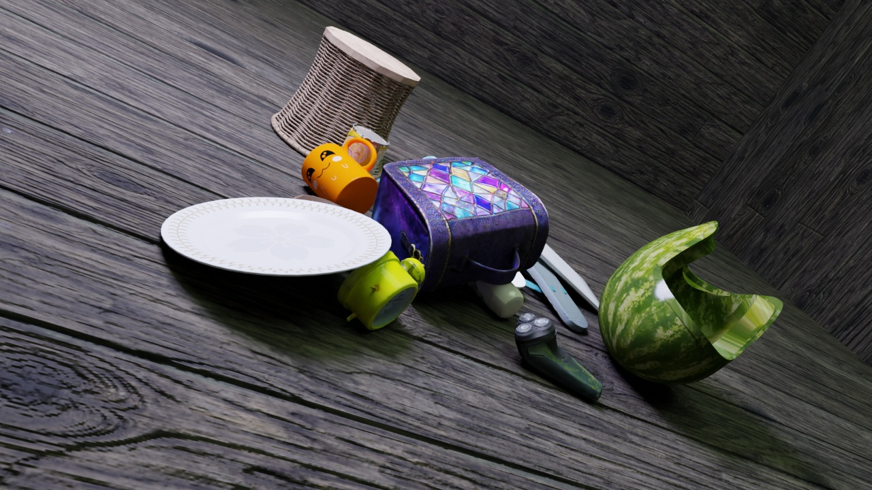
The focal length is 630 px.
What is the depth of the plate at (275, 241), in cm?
68.8
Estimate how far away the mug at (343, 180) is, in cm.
93.9
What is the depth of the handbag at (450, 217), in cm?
87.1
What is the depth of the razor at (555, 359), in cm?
82.7
